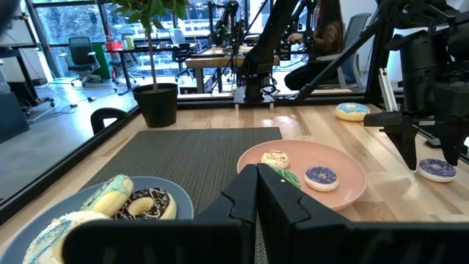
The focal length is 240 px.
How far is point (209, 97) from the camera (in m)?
0.747
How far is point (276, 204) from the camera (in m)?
0.070
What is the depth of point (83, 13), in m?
3.701
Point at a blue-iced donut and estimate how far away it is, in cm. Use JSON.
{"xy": [435, 169], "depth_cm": 35.5}
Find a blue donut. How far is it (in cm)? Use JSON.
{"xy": [360, 108], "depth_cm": 58.8}
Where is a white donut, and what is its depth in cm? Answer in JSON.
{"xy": [274, 158], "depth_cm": 38.7}
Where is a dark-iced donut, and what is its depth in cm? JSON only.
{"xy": [150, 204], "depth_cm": 28.0}
